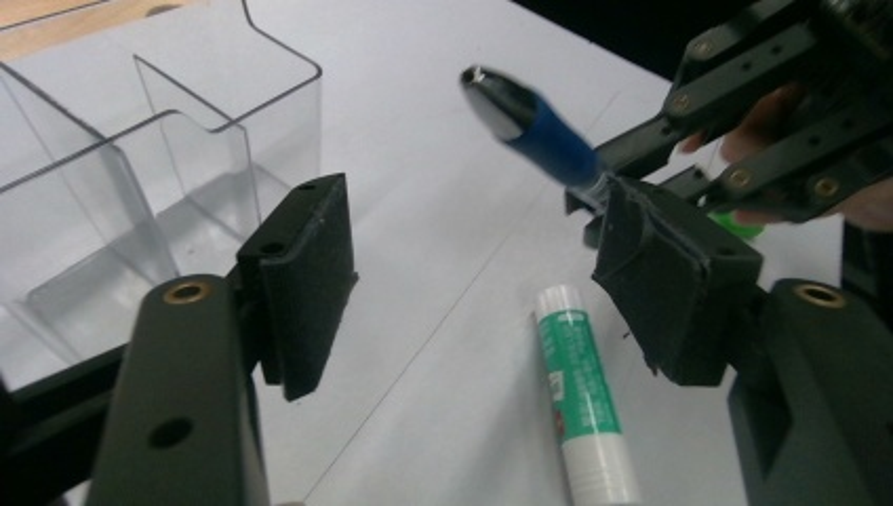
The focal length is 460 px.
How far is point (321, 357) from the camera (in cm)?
9.1
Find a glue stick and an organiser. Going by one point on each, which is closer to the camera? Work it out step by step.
Glue stick: at (603, 483), depth ≈ 17.0 cm
Organiser: at (159, 119), depth ≈ 12.9 cm
Depths: 12.9 < 17.0
Closer: organiser
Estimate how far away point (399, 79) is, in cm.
34.1
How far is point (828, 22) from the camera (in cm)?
14.1
